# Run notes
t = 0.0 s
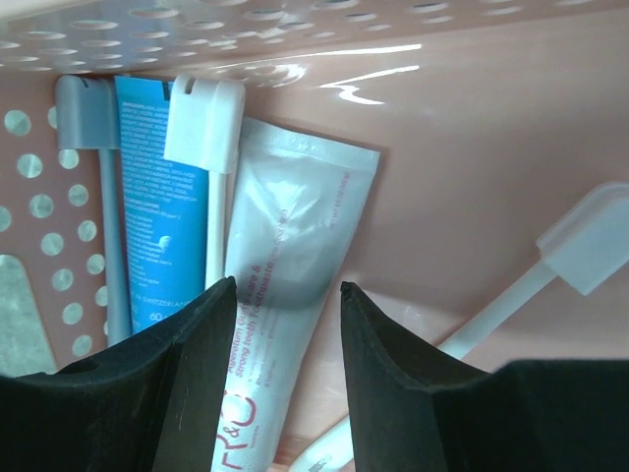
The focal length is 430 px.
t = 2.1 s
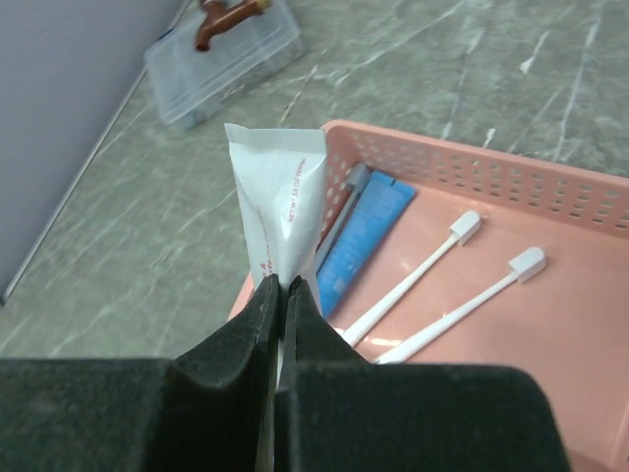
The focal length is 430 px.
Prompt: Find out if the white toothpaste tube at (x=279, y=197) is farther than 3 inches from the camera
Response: yes

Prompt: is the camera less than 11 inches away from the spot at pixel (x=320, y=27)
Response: no

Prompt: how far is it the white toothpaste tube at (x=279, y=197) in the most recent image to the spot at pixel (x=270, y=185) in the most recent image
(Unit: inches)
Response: 0.2 inches

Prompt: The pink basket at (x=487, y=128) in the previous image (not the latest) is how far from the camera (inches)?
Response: 4.9 inches

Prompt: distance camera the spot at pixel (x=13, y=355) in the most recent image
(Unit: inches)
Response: 22.3 inches

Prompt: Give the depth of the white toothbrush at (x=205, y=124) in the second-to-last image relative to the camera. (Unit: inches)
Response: 5.3 inches

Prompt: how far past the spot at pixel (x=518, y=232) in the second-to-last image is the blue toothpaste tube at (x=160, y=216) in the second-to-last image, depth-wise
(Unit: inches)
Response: 0.8 inches

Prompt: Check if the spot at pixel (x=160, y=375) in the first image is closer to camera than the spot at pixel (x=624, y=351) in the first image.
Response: yes

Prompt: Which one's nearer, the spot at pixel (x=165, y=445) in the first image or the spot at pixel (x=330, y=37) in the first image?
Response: the spot at pixel (x=165, y=445) in the first image

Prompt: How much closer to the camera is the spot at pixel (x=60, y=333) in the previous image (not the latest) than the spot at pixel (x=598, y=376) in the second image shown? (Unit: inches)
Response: 5.9 inches

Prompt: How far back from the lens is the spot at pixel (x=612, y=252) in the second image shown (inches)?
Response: 13.0 inches

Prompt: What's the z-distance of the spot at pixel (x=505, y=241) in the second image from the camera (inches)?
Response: 14.3 inches

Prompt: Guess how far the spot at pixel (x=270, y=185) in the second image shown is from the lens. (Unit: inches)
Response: 5.3 inches

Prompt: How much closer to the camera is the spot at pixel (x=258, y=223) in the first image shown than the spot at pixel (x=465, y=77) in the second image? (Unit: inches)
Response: 11.1 inches

